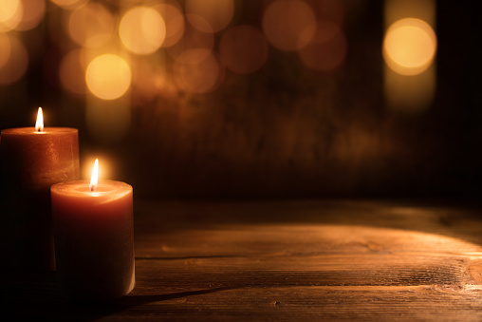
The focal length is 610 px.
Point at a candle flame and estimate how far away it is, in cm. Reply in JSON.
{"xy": [94, 176], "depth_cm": 48.9}
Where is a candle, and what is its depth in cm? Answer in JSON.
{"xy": [93, 238], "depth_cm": 47.0}
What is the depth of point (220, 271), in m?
0.535
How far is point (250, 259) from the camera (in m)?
0.559
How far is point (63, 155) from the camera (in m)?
0.533
